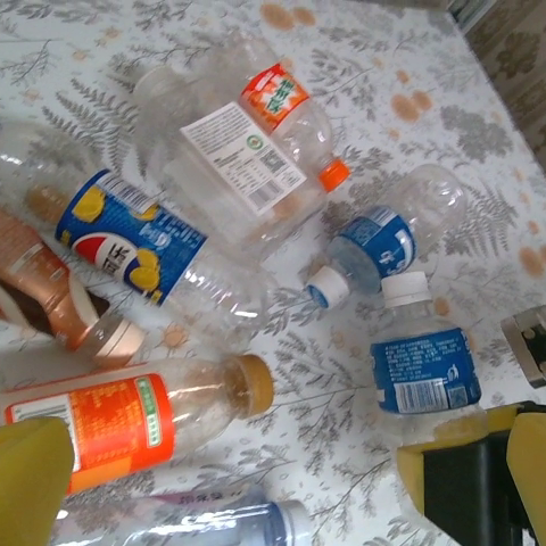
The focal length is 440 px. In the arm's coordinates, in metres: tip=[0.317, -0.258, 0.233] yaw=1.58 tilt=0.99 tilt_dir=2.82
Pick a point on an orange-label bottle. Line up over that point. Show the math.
Orange-label bottle: at (121, 425)
Spot straight below the gripper: (146, 471)
Gap right in the picture ≈ -0.018 m
Gap up in the picture ≈ 0.020 m
Picture right, in the arm's axes = (cos(yaw), sin(yaw)) = (cos(1.58), sin(1.58)) = (-0.009, 1.000)
Picture up, in the arm's axes = (-sin(yaw), cos(yaw)) = (-1.000, -0.009)
Move = gap right × picture right + gap up × picture up = -0.018 × (-0.009, 1.000) + 0.020 × (-1.000, -0.009) = (-0.020, -0.018) m
Target = tip + move = (0.317, -0.258) + (-0.020, -0.018) = (0.297, -0.276) m
Length of the move = √((-0.020)² + (-0.018)²) = 0.027 m
Already lined up (within 0.02 m)? 0.027 ≥ 0.02, so no
